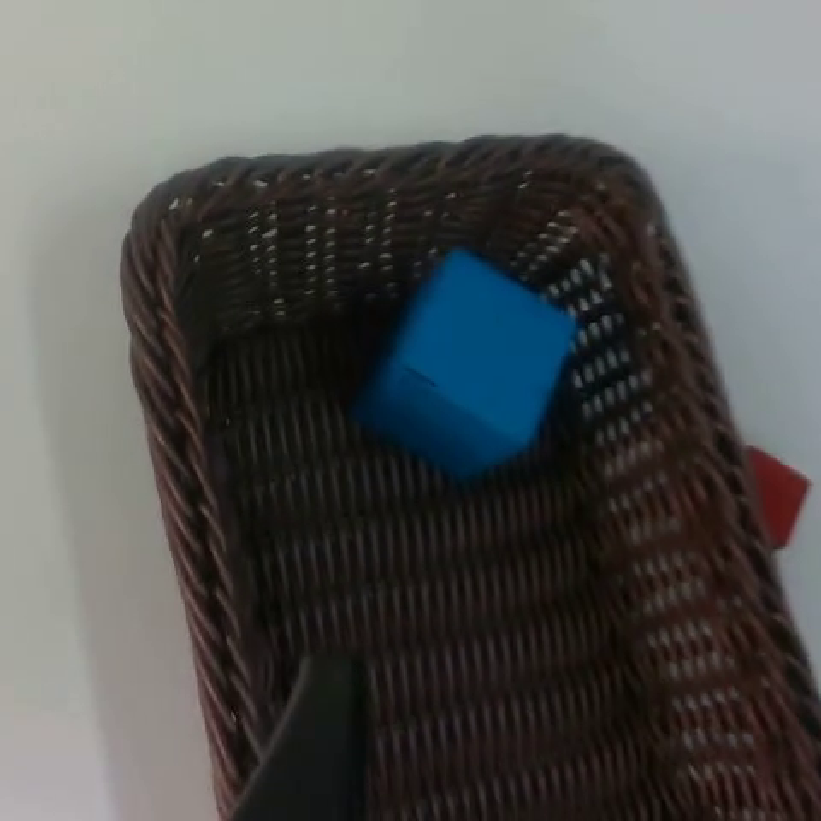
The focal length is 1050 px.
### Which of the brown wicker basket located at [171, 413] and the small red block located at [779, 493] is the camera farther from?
the small red block

